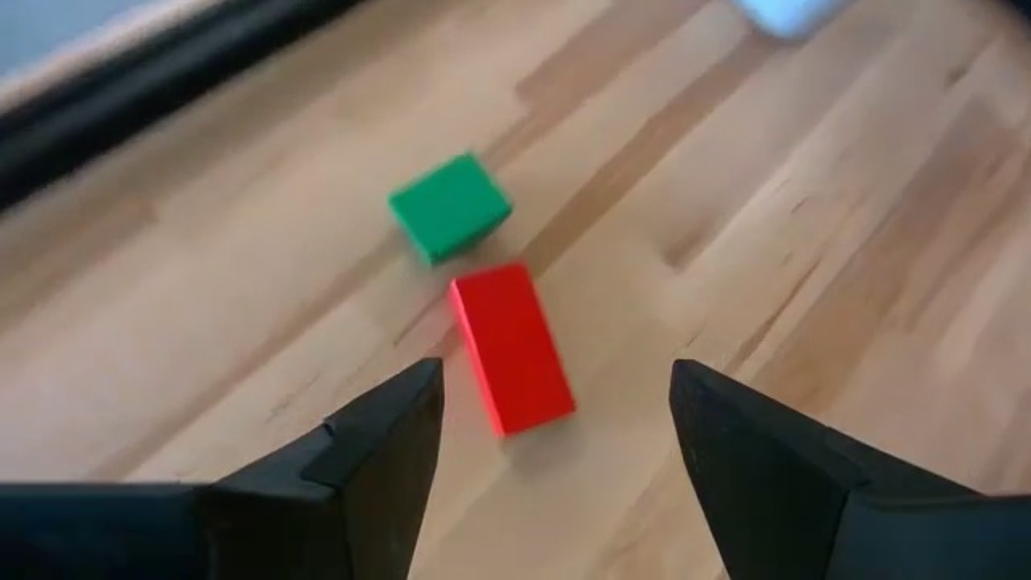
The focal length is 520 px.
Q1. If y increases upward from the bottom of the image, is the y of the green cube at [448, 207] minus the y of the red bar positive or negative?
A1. Positive

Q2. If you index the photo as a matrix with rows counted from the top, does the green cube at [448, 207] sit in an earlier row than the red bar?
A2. Yes

